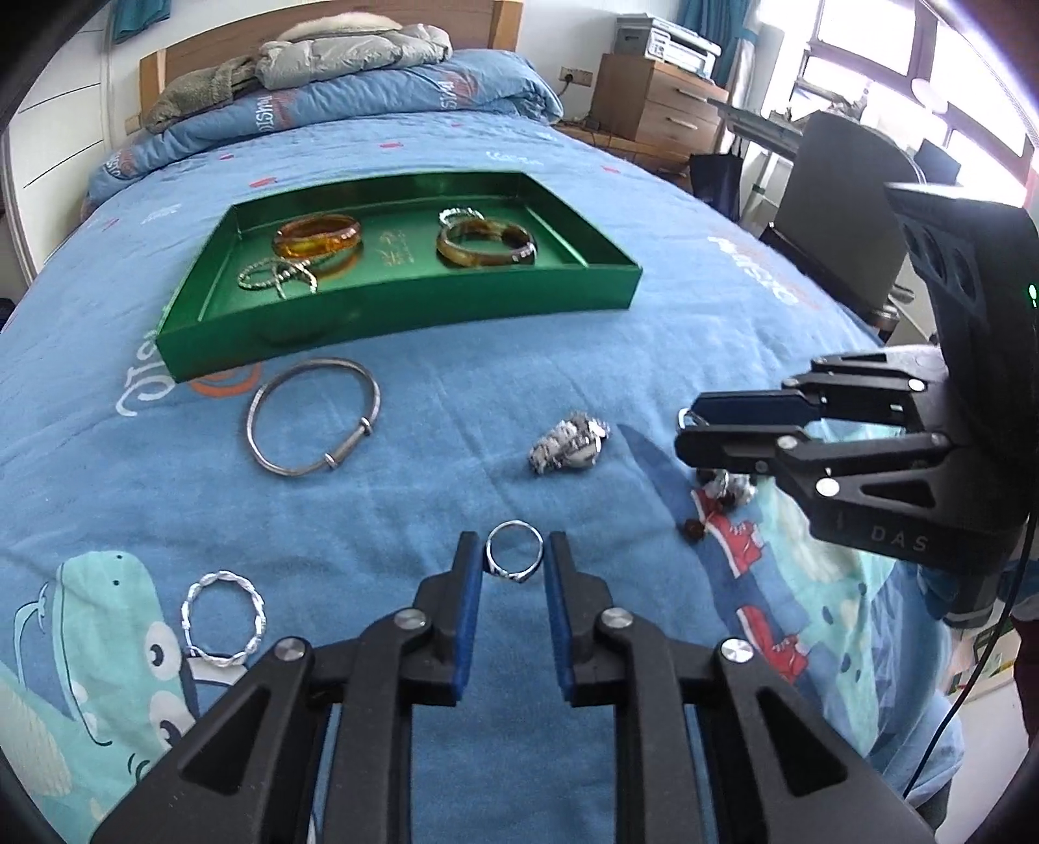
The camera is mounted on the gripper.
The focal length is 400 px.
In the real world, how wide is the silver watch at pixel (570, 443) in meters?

Looks like 0.024m.

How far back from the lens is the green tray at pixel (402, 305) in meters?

Maybe 0.199m.

